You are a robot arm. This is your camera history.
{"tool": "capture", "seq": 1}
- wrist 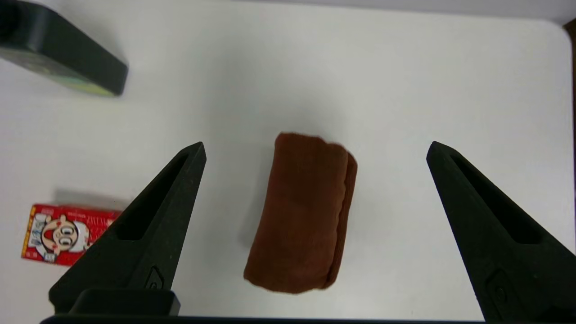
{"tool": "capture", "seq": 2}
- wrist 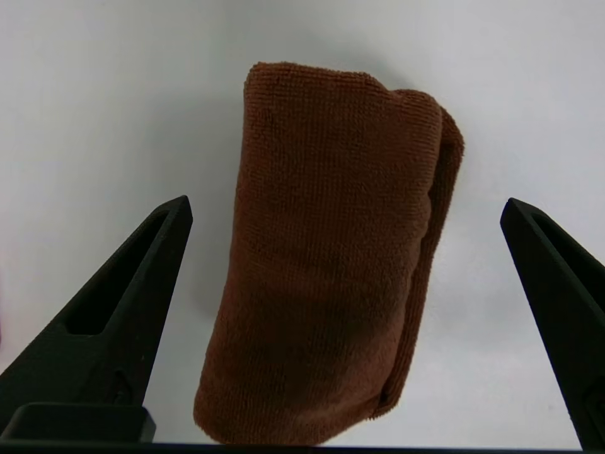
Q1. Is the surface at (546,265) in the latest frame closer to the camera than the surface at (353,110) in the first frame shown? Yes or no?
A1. yes

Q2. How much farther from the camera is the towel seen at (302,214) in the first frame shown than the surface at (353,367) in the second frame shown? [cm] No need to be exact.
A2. 10

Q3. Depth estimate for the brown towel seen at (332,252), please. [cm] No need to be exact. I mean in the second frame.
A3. 12

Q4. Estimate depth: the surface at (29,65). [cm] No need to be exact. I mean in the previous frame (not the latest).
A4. 23

